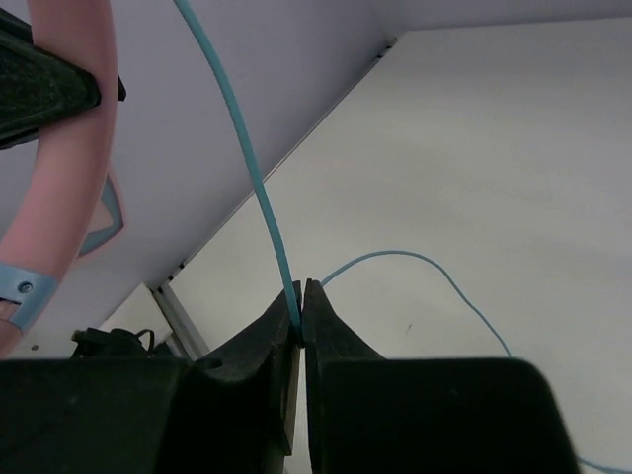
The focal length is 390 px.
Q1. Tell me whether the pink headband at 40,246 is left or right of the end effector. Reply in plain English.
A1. Left, judging by the image.

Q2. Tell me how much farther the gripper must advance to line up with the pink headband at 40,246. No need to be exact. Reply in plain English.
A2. It's 21 millimeters.

